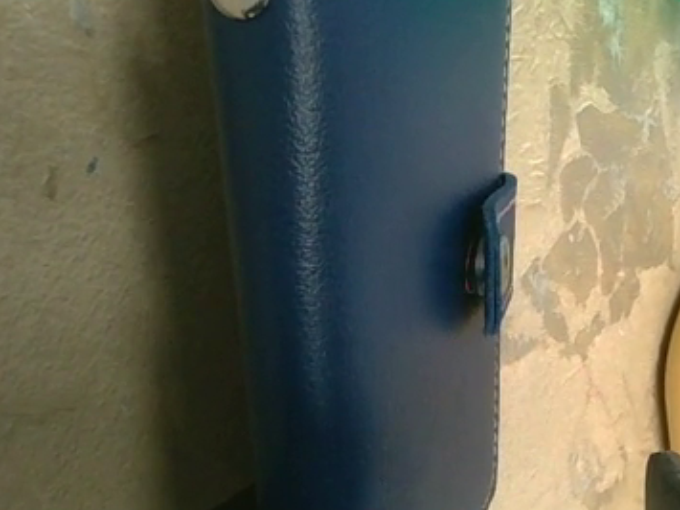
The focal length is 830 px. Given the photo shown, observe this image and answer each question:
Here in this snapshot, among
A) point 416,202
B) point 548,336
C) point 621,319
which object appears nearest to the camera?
point 416,202

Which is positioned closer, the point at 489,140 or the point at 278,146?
the point at 278,146

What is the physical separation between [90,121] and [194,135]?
0.015 m

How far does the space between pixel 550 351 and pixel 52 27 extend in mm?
144

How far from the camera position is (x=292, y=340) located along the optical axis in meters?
0.089

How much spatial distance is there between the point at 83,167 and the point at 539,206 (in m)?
0.112

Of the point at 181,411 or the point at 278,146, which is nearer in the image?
the point at 278,146

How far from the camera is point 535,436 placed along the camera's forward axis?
0.213 meters

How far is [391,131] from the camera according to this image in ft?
0.319

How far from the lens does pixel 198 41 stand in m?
0.123

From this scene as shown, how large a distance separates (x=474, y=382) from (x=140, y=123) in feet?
0.213

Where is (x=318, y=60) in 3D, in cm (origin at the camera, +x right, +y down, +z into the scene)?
(-0.1, -1.8, 8.3)

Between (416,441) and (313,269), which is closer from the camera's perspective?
(313,269)

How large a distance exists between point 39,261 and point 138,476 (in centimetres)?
3.6

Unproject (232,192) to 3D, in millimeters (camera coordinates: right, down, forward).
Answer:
(-10, -6, 88)

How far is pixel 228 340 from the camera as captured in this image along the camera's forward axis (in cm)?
13.5

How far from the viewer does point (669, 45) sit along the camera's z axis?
230mm

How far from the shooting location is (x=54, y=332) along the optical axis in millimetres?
115

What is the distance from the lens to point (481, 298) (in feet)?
0.441

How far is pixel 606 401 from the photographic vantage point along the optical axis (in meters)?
0.242

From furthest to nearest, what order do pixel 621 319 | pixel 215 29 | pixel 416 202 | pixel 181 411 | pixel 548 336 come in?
pixel 621 319 > pixel 548 336 > pixel 181 411 > pixel 416 202 > pixel 215 29

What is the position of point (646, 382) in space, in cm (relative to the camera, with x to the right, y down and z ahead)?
(10.3, 4.3, 26.4)

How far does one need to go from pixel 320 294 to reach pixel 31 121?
4.4 cm
